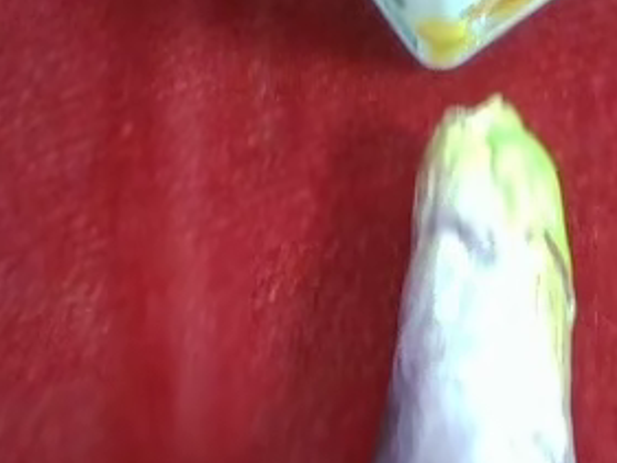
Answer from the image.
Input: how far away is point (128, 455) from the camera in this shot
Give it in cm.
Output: 24.1 centimeters
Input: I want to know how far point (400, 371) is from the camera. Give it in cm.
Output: 21.1 centimeters
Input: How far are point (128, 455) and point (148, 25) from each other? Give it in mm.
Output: 78 millimeters
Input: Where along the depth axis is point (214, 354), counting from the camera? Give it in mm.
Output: 242 millimeters
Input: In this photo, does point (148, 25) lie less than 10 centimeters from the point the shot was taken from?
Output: Nope
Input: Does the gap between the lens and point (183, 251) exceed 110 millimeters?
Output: Yep
